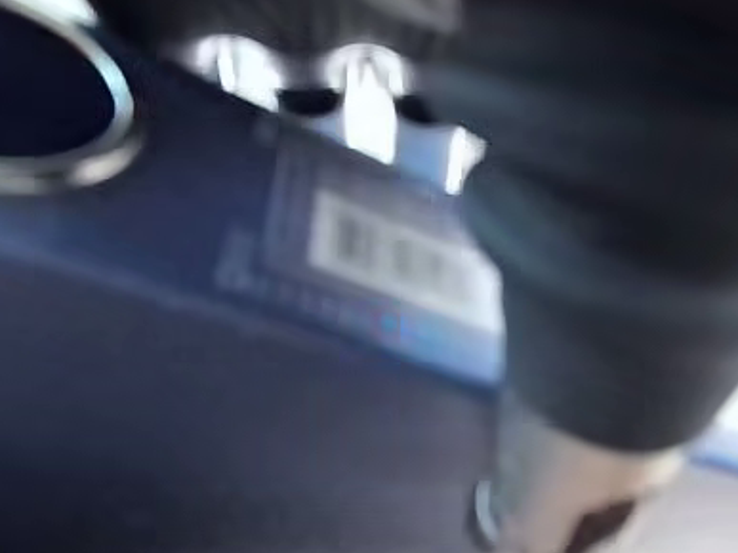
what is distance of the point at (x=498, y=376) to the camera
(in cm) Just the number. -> 7.9
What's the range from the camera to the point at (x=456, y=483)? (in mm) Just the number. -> 95
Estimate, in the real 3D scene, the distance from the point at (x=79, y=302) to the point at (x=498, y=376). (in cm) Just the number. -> 5.3
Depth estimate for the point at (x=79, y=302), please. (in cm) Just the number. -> 6.8
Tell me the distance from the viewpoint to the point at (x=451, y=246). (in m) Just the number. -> 0.087
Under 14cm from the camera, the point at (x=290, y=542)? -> yes
